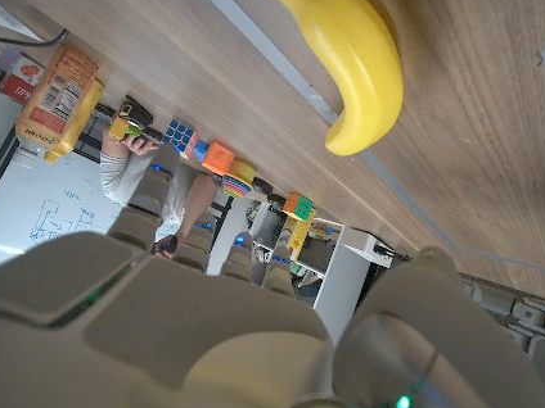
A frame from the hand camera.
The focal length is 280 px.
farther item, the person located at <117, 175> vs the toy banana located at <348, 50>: person
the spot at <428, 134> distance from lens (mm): 221
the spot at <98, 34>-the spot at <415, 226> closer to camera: spot at <98, 34>
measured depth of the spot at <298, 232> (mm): 813
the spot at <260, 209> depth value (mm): 2374
